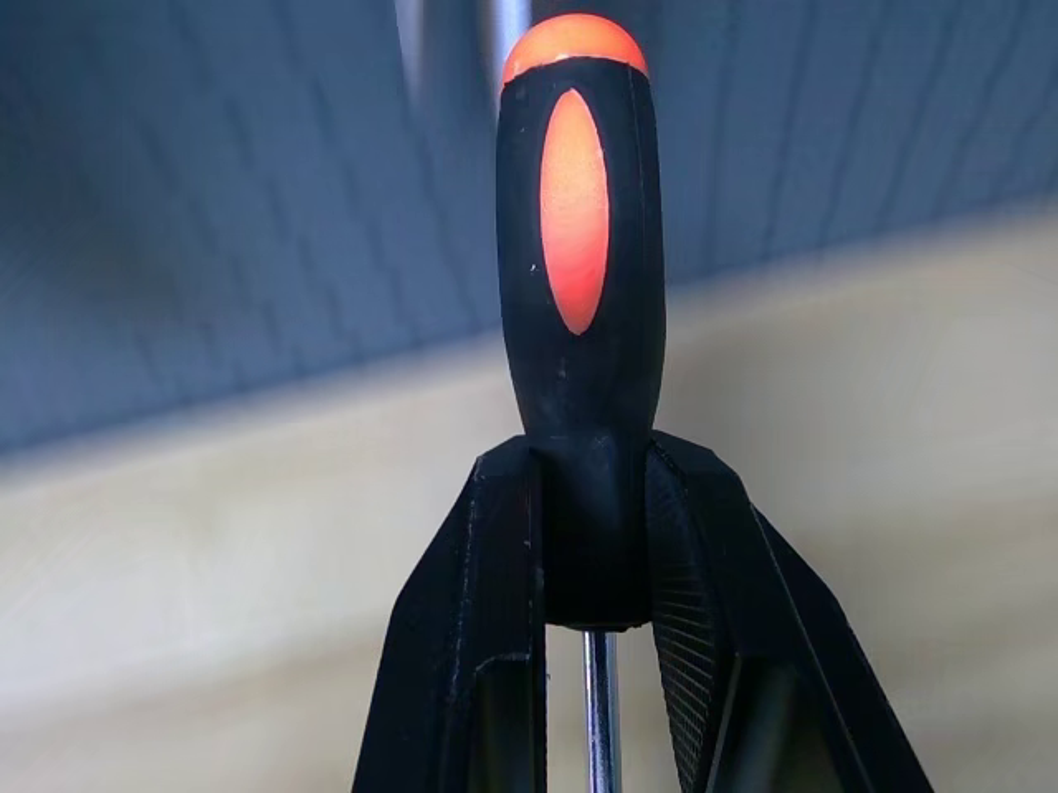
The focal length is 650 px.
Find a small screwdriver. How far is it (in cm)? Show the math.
Position in the image: (577, 248)
Edge pixels: (519, 406), (654, 401)
Size in the image = √((654 − 519)² + (406 − 401)²) = 135 px
Physical size ≈ 1.9 cm
Depth = focal length × physical size ÷ size in the image = 650 × 1.9 ÷ 135 = 9.1 cm
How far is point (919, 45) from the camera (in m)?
0.225
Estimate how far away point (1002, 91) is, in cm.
24.6
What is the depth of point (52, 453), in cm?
28.0
